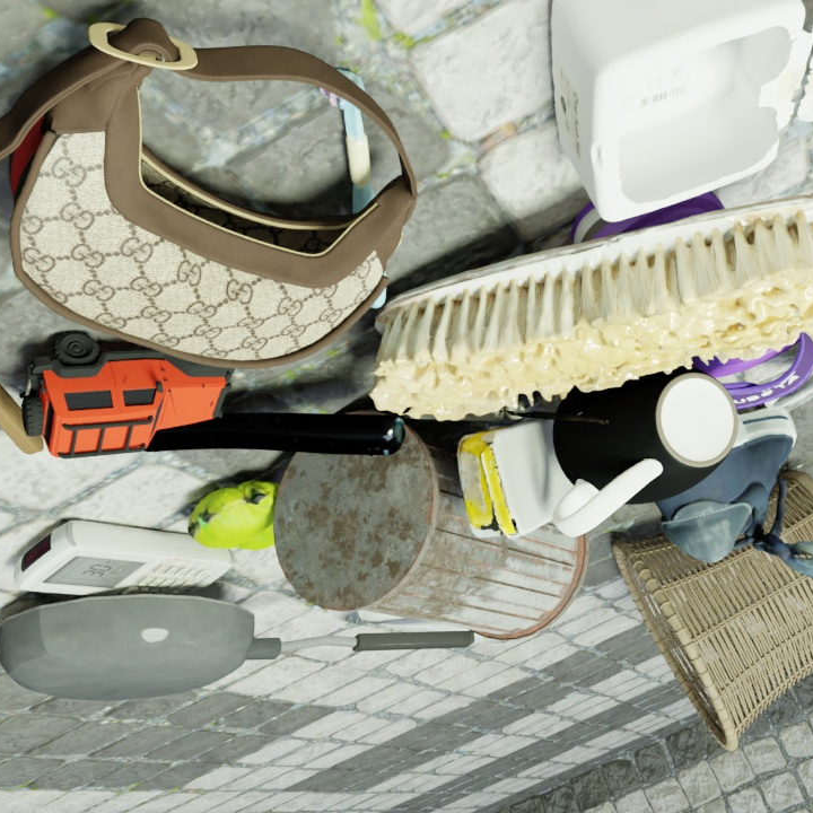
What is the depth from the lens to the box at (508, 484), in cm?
66.6
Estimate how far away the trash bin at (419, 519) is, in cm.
70.6
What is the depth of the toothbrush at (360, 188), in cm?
47.9
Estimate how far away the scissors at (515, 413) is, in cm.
60.9
